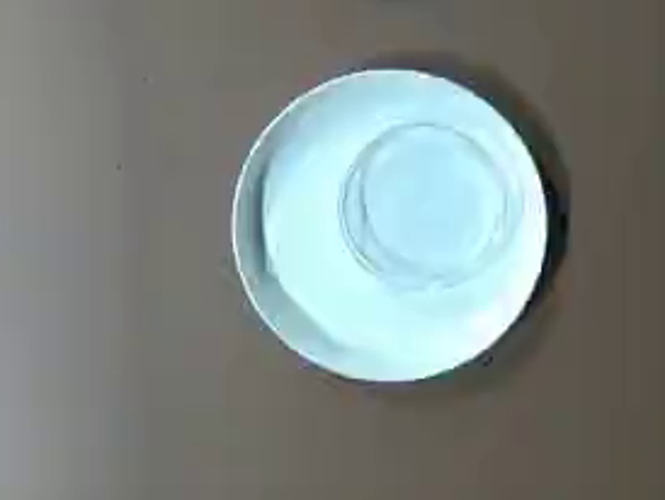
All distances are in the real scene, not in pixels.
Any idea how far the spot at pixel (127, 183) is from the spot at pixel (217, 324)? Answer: 103 millimetres
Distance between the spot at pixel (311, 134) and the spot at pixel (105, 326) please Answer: 176 millimetres
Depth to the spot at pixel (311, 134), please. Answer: 563 millimetres
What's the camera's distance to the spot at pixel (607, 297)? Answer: 577 millimetres
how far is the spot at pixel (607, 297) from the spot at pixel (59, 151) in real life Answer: 347 millimetres
